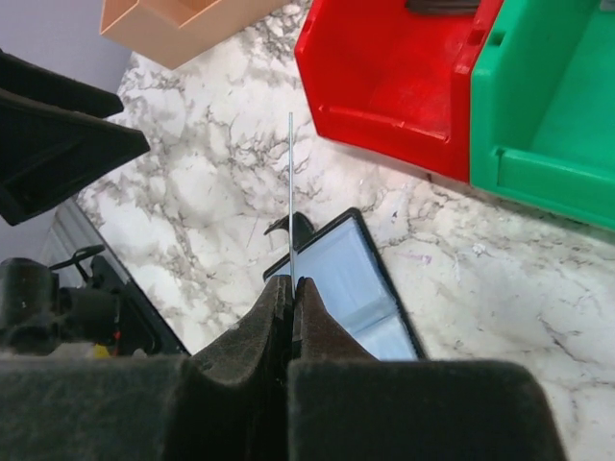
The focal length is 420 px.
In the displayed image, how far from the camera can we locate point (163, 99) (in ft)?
1.71

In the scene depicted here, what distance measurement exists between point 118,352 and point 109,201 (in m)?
0.21

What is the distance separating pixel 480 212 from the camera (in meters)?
0.25

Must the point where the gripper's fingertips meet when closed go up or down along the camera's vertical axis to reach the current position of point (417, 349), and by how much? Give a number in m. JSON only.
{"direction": "down", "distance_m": 0.053}

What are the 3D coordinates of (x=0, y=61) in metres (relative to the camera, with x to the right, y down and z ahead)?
(-0.203, -0.112, 0.275)

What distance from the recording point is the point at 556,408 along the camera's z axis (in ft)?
0.68

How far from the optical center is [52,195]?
23.5 centimetres

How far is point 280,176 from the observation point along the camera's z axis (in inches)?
14.28

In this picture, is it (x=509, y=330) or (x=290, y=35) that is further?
(x=290, y=35)

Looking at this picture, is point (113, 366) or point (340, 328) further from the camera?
point (340, 328)

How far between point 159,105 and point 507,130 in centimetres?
44.5

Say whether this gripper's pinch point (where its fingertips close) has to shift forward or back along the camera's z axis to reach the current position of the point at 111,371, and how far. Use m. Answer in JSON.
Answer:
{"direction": "back", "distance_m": 0.116}

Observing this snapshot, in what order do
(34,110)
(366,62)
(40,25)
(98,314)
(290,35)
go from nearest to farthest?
1. (34,110)
2. (366,62)
3. (290,35)
4. (98,314)
5. (40,25)

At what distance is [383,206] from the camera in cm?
29.1

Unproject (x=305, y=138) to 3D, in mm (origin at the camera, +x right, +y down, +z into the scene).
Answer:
(-2, -77, 352)

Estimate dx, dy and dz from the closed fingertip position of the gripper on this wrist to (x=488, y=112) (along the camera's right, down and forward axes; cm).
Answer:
(8.6, -7.3, 3.9)

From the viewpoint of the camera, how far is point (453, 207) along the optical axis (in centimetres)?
25.8

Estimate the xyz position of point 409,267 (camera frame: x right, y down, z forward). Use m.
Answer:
(0.067, 0.024, 0.271)

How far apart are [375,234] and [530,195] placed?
113 mm

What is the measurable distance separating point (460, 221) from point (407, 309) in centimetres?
6.5

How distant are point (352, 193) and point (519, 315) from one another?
140mm

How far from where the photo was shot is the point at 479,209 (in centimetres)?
24.8

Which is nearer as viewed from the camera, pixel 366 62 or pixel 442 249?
pixel 442 249

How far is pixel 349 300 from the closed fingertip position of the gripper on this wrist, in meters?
0.14

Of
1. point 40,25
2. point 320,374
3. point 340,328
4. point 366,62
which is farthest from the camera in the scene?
point 40,25

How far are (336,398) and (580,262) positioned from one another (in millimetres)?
226

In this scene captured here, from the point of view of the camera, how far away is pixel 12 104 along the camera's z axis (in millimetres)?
202
